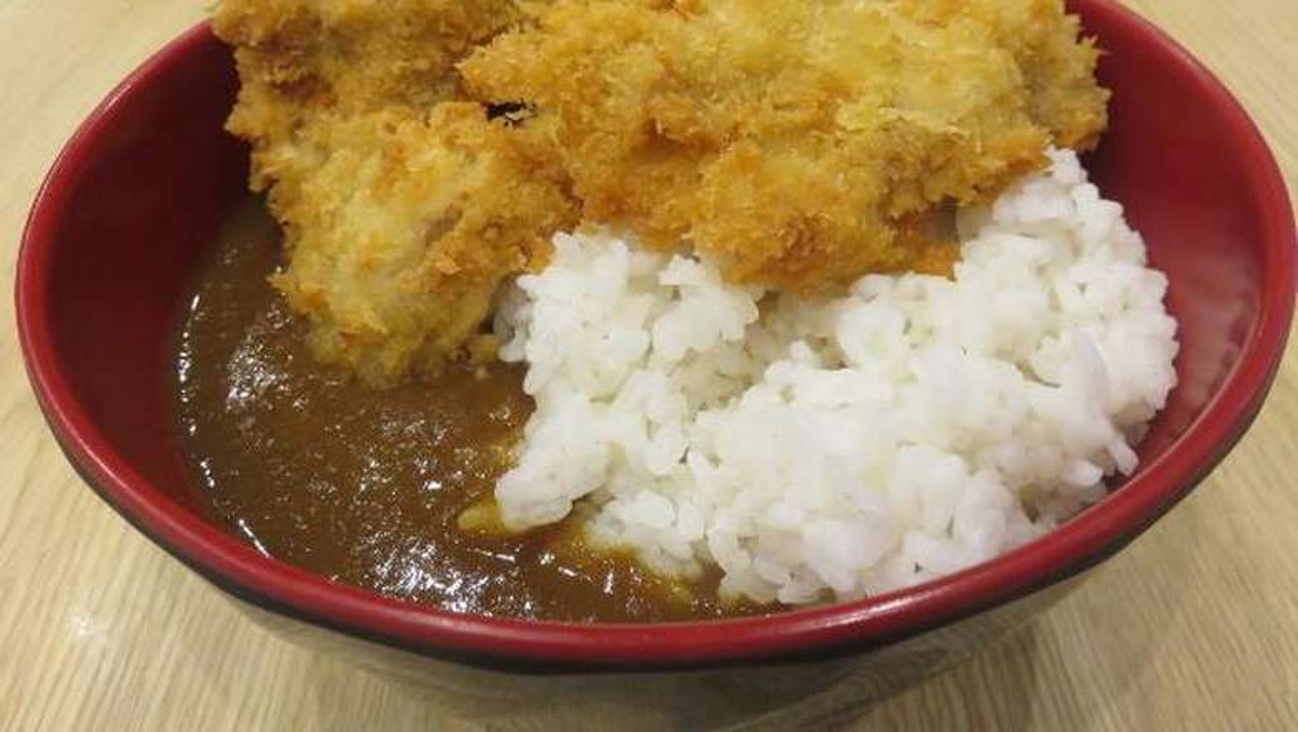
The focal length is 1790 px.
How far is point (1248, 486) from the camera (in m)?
0.268
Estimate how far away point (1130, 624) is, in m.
0.254
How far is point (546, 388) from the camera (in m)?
0.254
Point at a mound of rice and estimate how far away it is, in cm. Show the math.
Position in the image: (841, 401)
Endpoints: (521, 446), (1175, 351)
Span in pixels = sqrt((1175 - 521)**2 + (446 - 351)**2) = 661 px
Real span ~ 9.0 cm
Distance from the camera = focal length * real span / span in pixels = 1790 * 9.0 / 661 = 24.4 cm
